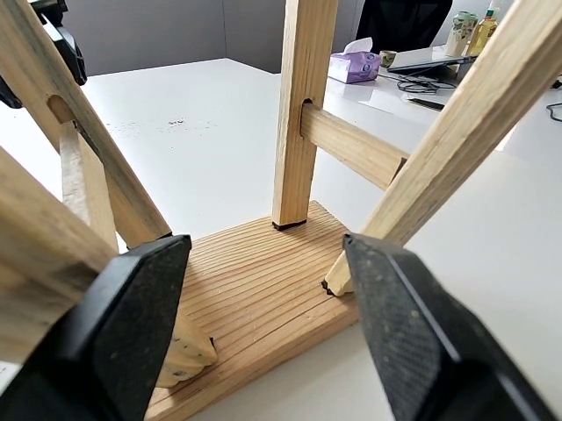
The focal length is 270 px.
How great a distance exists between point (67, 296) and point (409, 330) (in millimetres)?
89

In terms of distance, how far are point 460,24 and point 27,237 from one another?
1330 mm

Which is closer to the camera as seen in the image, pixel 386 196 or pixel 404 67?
pixel 386 196

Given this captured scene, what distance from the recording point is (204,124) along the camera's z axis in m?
0.527

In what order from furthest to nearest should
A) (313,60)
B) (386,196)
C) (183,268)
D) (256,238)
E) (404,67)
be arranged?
1. (404,67)
2. (256,238)
3. (313,60)
4. (386,196)
5. (183,268)

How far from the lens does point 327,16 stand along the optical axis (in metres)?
0.167

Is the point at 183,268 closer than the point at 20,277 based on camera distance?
No

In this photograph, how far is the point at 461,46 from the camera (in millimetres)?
971

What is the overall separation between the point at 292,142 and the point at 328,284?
0.117 metres

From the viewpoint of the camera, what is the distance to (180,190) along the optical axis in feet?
1.184

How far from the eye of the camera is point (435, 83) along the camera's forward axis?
2.435 feet

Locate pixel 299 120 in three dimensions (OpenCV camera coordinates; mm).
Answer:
(18, -81, 204)

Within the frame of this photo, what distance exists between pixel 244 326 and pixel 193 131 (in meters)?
0.422

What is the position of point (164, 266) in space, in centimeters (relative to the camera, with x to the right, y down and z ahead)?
(-3.4, 1.2, 8.0)

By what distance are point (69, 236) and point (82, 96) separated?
0.521 ft

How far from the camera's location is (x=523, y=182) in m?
0.385

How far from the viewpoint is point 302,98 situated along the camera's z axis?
0.195 m

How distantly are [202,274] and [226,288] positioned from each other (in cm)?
2.6

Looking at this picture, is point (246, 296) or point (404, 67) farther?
point (404, 67)

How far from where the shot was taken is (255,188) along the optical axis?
14.50 inches

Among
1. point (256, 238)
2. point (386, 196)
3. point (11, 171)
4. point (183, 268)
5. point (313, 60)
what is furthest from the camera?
point (256, 238)

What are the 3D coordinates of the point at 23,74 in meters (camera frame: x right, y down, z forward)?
(-0.154, -0.092, 0.158)

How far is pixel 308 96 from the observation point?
19.5 cm
